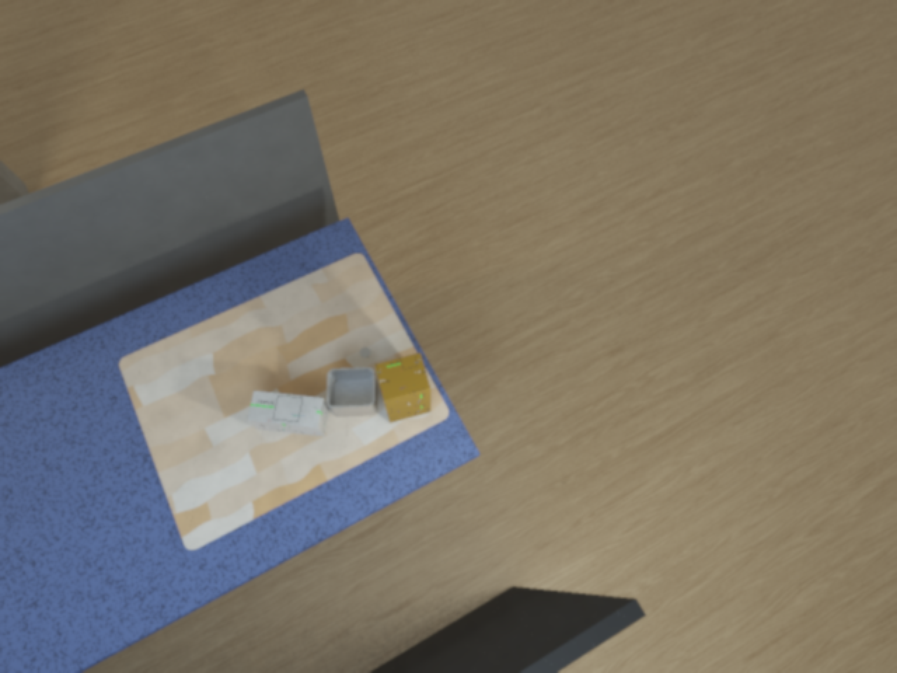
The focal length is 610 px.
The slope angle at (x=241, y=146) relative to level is 90°.
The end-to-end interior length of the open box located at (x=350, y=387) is 8.1 cm.
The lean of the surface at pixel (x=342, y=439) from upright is 90°.
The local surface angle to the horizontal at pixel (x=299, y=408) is 0°.
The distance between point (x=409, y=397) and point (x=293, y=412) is 22.2 cm.
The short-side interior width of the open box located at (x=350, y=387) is 7.0 cm.
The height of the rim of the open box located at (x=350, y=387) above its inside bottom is 6.5 cm.
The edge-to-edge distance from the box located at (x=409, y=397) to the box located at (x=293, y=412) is 10.6 cm.
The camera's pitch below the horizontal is 68°.
